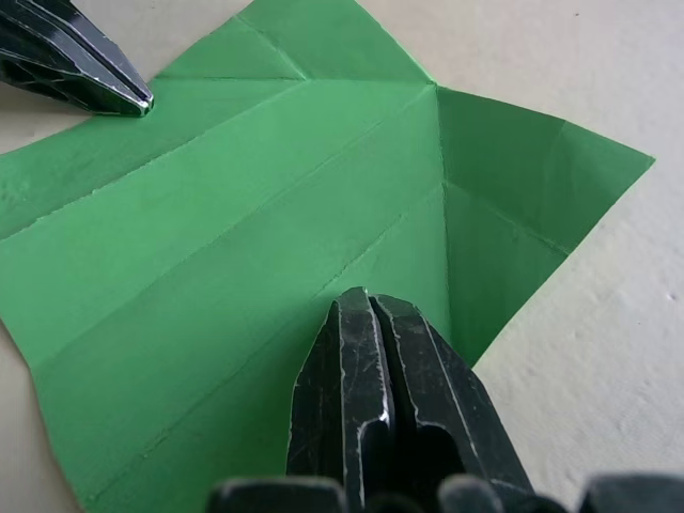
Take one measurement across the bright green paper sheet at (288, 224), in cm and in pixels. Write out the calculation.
True size ≈ 14.6 cm
Edges: (32, 371), (501, 104)
Size in the image = √((501 - 32)² + (371 - 104)²) = 540 px
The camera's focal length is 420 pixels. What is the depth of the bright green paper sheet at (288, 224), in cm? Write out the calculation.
Depth = focal length × true size / size in the image = 420 × 14.6 / 540 = 11.4 cm
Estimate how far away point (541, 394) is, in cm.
9.0
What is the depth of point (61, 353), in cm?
9.6
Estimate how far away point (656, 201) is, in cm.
10.9
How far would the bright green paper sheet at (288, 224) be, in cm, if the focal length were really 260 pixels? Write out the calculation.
Depth = focal length × true size / size in the image = 260 × 14.6 / 540 = 7.0 cm
